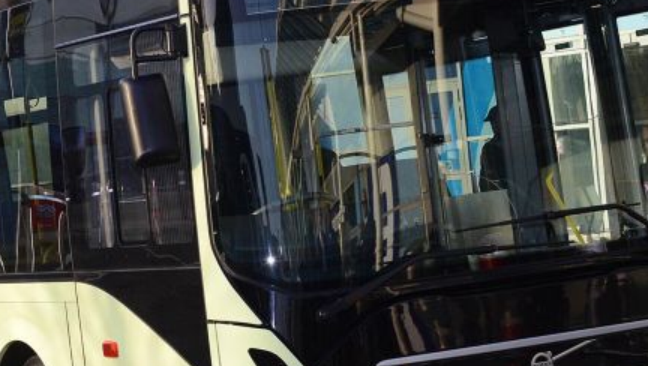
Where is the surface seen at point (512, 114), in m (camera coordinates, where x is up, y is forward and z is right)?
(0.25, 6.75, 0.70)

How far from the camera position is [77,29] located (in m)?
7.53

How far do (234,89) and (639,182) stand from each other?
159 cm

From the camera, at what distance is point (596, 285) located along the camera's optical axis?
266 inches

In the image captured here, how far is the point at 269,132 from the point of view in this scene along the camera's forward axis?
6505mm

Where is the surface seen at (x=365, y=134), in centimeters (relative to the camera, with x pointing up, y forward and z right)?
(17, 649, 15)

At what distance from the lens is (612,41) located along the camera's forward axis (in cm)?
700

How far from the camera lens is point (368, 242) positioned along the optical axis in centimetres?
651

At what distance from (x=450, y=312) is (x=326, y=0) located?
1210 millimetres

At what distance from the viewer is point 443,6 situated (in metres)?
6.74

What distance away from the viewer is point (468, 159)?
21.7ft

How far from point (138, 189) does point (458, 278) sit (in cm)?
138

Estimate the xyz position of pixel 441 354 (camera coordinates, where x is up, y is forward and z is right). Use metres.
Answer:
(-0.61, 6.53, 0.42)

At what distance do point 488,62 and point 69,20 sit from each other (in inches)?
73.9

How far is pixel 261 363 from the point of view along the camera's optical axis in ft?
21.3

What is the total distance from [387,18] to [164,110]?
36.9 inches

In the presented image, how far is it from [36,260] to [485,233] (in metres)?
2.28

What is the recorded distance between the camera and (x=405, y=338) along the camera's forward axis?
6.51 metres

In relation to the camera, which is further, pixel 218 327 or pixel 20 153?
pixel 20 153

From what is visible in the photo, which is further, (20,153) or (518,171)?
(20,153)
